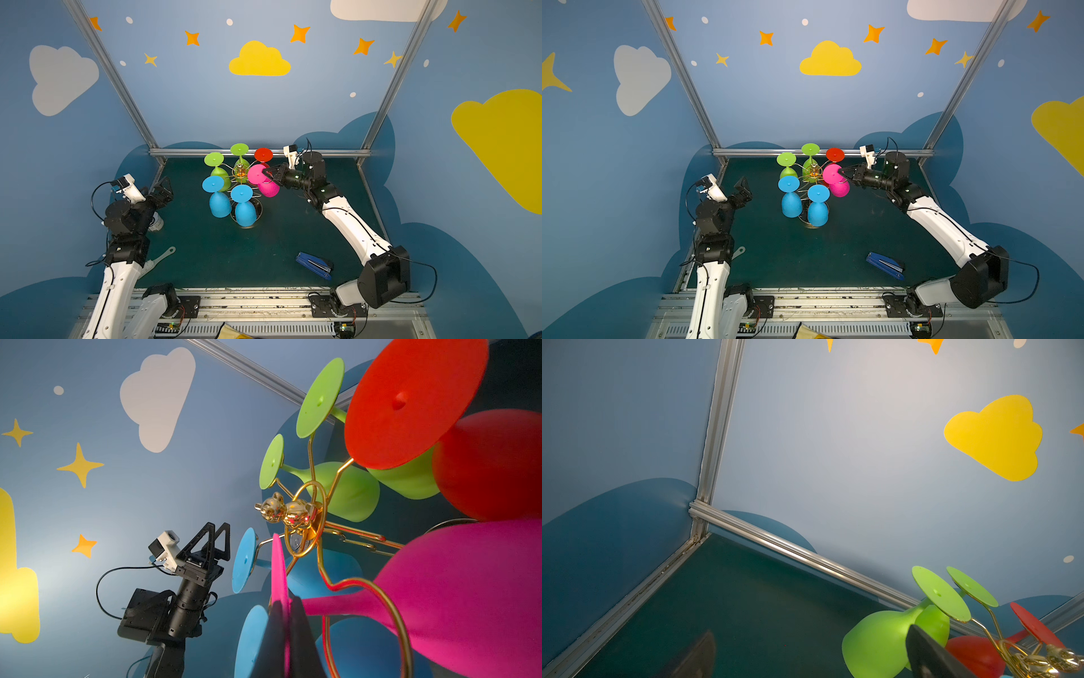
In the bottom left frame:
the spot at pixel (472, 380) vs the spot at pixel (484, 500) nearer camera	the spot at pixel (472, 380)
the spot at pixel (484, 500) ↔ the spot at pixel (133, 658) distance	0.931 m
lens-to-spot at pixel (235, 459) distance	0.721 m
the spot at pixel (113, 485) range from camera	0.626 m
